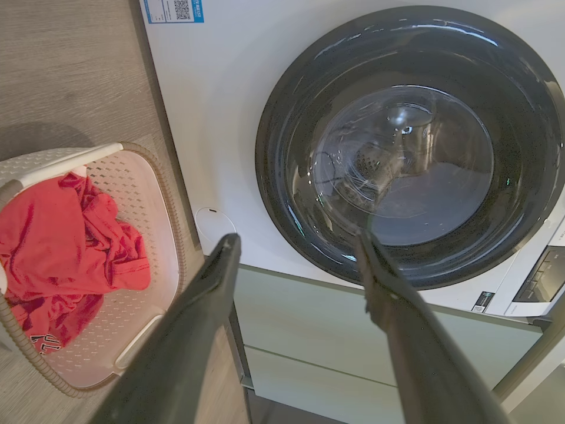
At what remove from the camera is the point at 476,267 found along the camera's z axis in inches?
19.44

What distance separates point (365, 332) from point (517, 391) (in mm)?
438

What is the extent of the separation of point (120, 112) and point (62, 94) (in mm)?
99

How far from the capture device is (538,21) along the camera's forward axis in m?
0.296

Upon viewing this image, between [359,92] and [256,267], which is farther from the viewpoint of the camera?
[256,267]

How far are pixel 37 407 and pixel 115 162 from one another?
417 mm

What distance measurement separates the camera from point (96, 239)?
43.6 cm

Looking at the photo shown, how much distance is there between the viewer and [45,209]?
1.190 ft

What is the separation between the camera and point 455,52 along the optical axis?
1.091ft

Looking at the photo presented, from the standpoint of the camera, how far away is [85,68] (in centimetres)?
44.4

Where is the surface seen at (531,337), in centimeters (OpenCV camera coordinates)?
(56.9, 29.0, 60.9)

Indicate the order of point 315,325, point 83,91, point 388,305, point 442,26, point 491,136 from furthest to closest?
point 315,325
point 83,91
point 491,136
point 442,26
point 388,305

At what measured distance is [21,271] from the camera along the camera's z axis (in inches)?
14.11

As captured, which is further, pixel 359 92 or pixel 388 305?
pixel 359 92

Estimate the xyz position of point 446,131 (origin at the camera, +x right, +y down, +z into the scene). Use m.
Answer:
(0.257, -0.126, 0.431)

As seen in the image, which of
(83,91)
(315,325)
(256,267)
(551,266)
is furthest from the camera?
(315,325)

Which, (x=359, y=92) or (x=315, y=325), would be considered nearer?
(x=359, y=92)

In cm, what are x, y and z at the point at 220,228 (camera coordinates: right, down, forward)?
(-14.7, 4.0, 70.4)

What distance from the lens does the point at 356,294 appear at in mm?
692

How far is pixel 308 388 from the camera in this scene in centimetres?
110.1

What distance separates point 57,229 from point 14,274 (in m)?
0.066

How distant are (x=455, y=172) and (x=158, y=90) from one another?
0.570 metres

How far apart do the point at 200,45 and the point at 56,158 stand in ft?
0.954
